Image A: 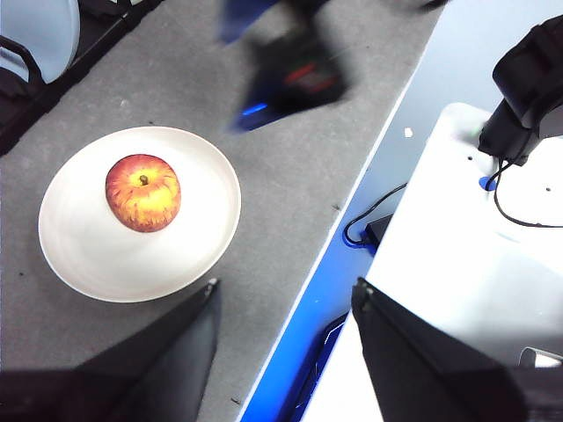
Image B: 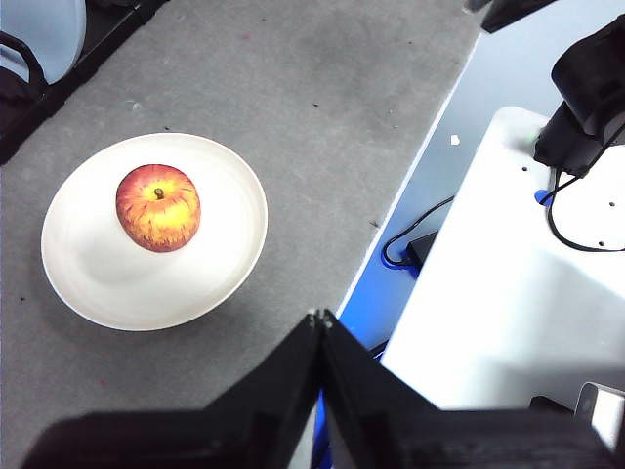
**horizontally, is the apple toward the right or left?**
Left.

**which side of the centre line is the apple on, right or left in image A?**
Left.

